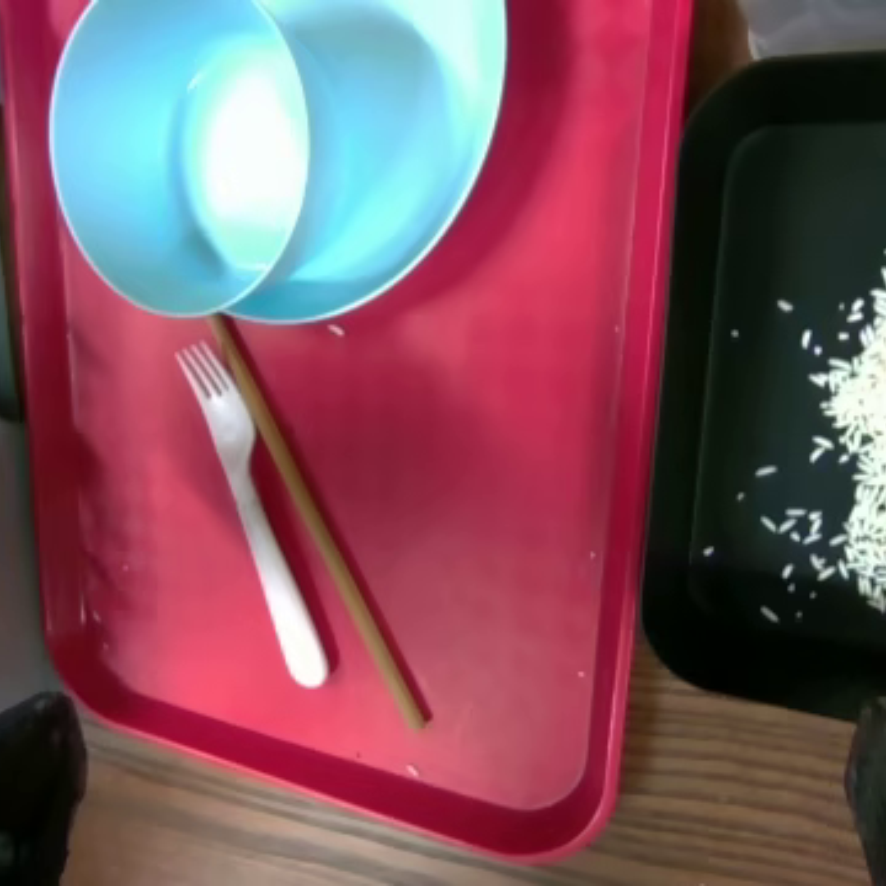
**Question:** Where in the image do you see the white fork, and how far from the camera (in inches)?
**Answer:** column 257, row 527, 13.8 inches

**Question:** Point to a pale blue bowl, then give the depth in inches.
**Answer:** column 190, row 134, 13.1 inches

**Question:** Left of the end effector or right of it, where's the chopsticks near column 331, row 554?
**Answer:** left

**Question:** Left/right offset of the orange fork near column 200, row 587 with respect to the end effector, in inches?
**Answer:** orange fork not found

